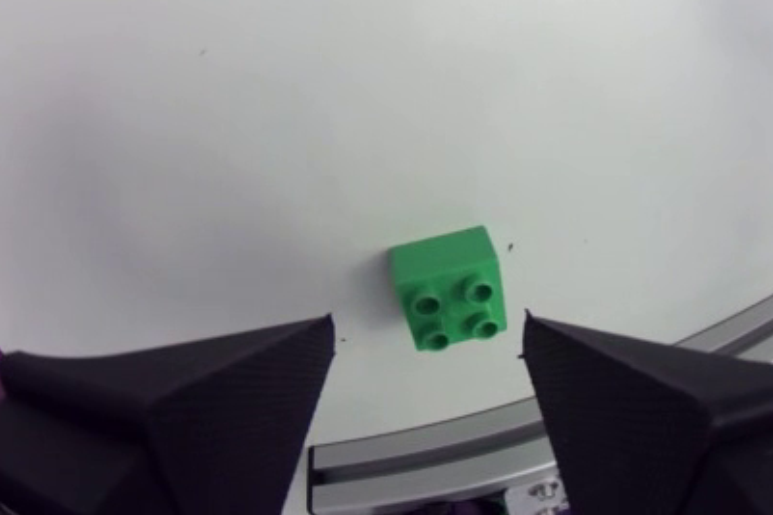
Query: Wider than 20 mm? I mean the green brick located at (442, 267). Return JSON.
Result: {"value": true}
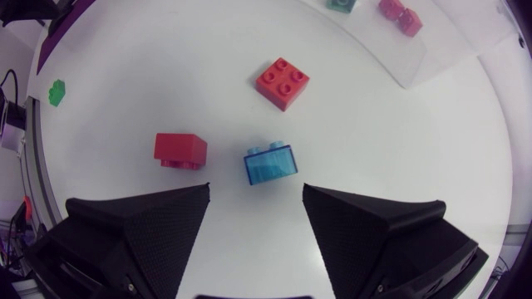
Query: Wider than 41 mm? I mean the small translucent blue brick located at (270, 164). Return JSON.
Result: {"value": false}
